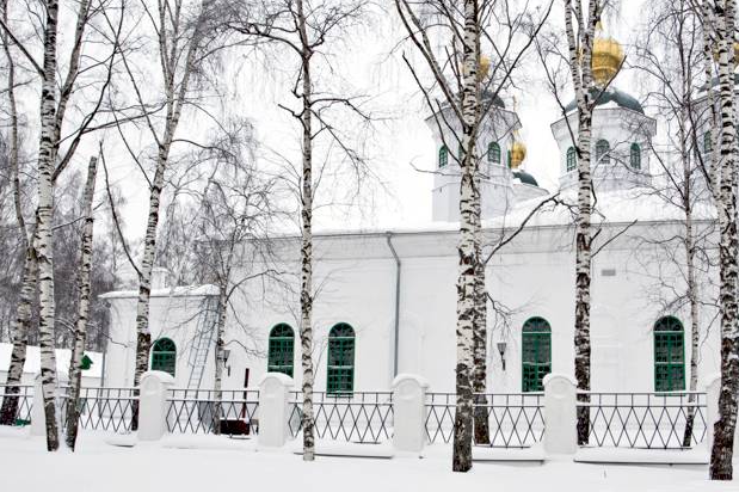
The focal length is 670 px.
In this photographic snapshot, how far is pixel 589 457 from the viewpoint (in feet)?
30.6

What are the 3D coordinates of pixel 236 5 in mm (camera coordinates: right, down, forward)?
(-2090, -3861, 11330)

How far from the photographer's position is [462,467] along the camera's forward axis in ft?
28.1

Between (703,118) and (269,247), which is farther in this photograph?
(269,247)

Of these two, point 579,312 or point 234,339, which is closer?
point 579,312

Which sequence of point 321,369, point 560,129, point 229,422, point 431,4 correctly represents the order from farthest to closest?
point 560,129
point 321,369
point 229,422
point 431,4

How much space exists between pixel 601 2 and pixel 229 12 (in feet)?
20.6

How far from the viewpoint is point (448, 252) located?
18862 millimetres

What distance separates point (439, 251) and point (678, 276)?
21.3 feet

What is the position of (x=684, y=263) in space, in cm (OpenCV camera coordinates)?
(813, 44, 1645)

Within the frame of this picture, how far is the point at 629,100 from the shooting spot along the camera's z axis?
71.3ft

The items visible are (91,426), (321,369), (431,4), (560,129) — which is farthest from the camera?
(560,129)

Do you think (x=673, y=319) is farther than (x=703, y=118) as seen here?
Yes

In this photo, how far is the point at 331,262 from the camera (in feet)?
66.4

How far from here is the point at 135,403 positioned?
15.4 meters

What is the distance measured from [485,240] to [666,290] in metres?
4.99

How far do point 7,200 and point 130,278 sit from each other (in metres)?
12.5

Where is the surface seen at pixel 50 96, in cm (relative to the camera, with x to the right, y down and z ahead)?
(-475, -224, 1090)

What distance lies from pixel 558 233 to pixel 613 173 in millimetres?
3228

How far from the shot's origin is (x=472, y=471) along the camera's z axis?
8.67 m

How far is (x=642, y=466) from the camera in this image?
8.97 m

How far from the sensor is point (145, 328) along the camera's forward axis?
568 inches

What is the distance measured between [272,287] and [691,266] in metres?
12.0
